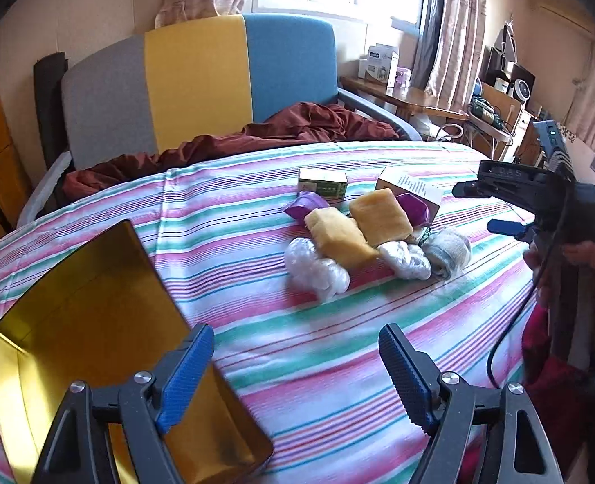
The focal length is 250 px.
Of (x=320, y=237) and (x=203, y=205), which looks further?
(x=203, y=205)

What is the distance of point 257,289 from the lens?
251 millimetres

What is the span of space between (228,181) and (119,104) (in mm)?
726

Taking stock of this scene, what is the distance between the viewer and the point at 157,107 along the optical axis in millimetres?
716

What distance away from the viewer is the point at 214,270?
265 mm

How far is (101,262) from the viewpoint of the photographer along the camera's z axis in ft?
0.790

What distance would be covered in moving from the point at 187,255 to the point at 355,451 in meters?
0.274

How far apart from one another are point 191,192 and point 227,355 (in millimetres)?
270

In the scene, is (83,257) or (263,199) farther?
(263,199)

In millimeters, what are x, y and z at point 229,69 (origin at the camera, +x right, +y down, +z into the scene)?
(-247, -636, 738)

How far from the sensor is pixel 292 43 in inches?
29.79

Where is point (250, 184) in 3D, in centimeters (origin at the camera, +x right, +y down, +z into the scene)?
(-7.4, -9.1, 38.4)

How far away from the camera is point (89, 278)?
235 mm

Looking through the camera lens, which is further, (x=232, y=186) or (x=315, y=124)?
(x=315, y=124)

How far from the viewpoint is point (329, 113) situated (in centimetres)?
66.3

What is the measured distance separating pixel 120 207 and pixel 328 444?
435mm

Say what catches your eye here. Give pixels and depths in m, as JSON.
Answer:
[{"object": "striped bedspread", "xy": [339, 339], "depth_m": 0.217}]

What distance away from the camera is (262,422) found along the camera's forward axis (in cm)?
16.0
